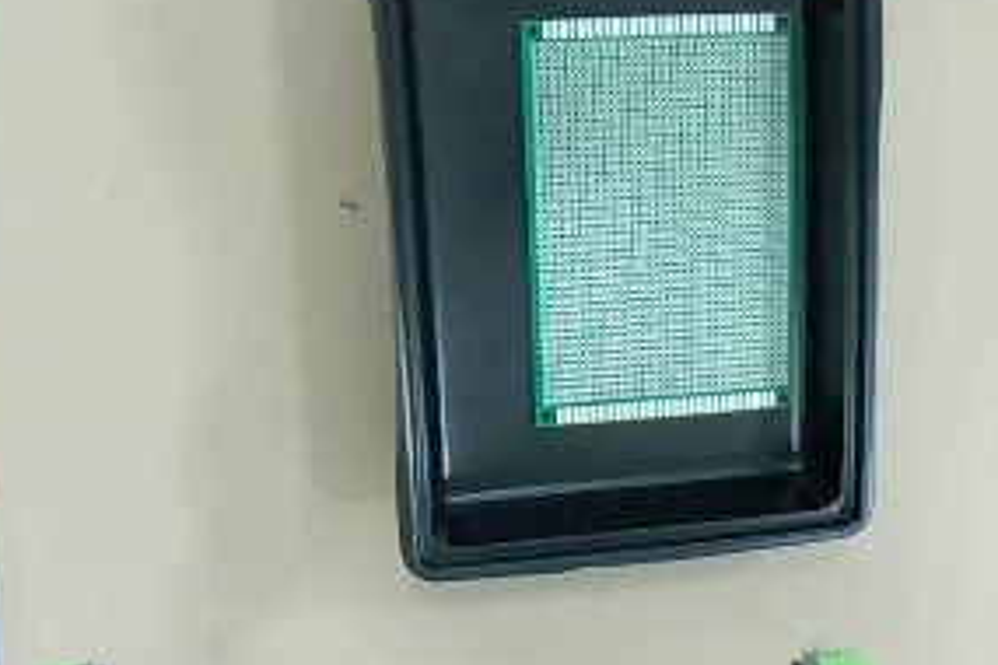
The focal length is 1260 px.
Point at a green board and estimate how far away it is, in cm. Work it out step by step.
Position in the image: (656, 117)
Edge pixels: (656, 15), (671, 417)
Span in the image = √((671 − 656)² + (417 − 15)²) = 402 px
Actual span ≈ 11.9 cm
Distance from the camera = focal length × actual span ÷ span in the image = 1260 × 11.9 ÷ 402 = 37.3 cm
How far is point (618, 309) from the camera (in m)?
0.365
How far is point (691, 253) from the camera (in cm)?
36.3
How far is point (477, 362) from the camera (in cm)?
36.6
